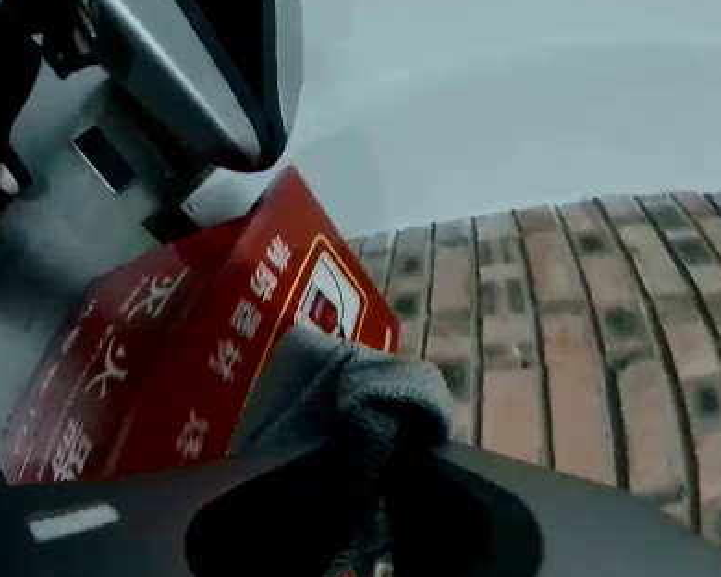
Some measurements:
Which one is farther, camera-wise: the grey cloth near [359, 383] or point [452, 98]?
Comparing point [452, 98] and the grey cloth near [359, 383], the more distant object is point [452, 98].
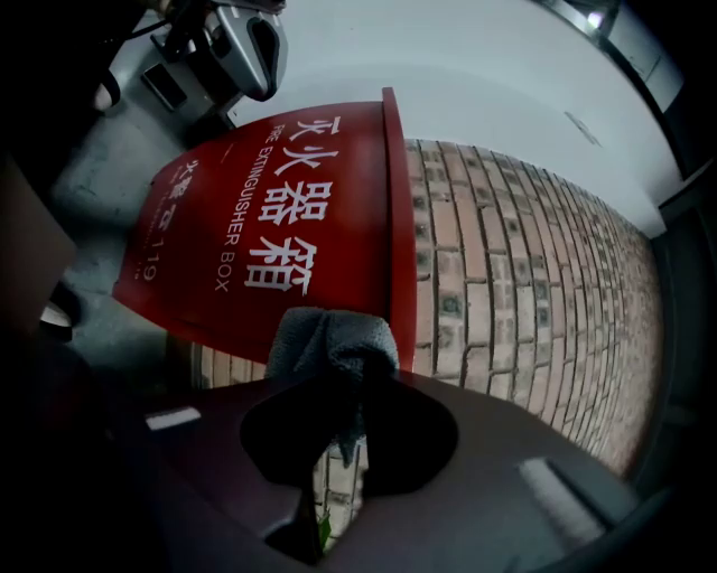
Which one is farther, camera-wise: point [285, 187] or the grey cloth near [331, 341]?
Comparing the grey cloth near [331, 341] and point [285, 187], the more distant object is point [285, 187].
